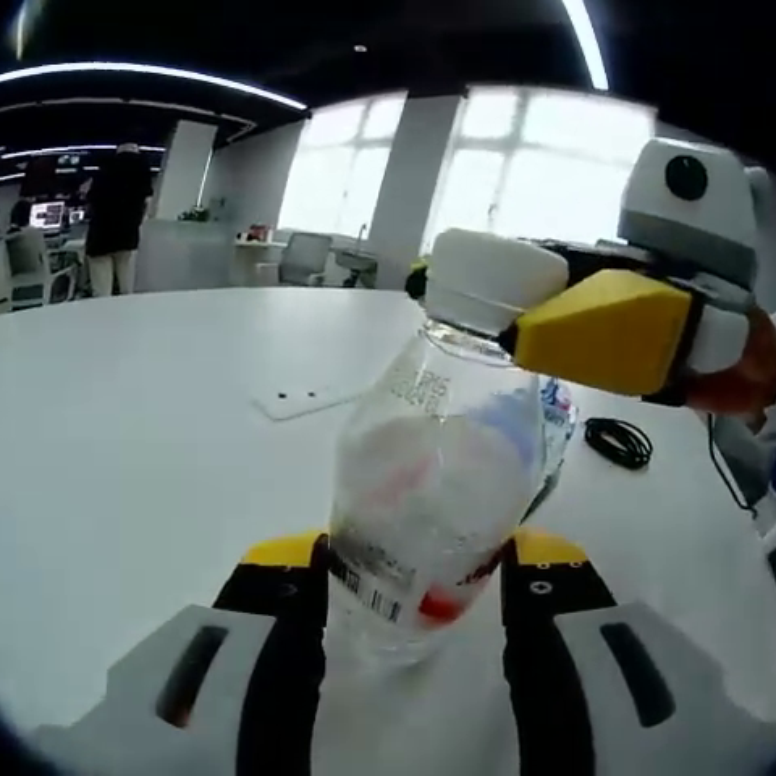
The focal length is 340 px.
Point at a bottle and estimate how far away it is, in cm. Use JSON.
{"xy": [442, 445], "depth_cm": 7.2}
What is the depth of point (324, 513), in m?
0.210
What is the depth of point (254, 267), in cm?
276.2
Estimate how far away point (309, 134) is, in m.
3.424
